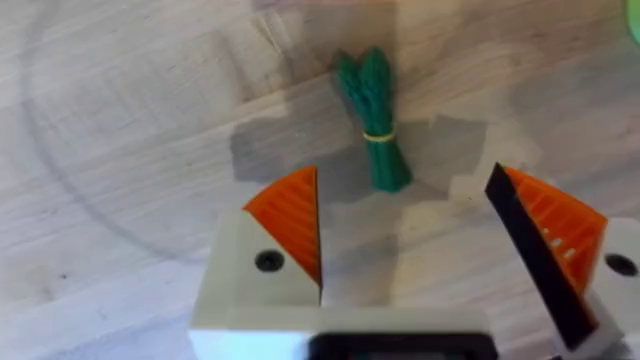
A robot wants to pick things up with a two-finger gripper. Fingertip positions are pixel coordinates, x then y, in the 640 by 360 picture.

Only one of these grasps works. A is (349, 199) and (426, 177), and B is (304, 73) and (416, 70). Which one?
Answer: B

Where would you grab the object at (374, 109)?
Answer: [[326, 85], [398, 68]]

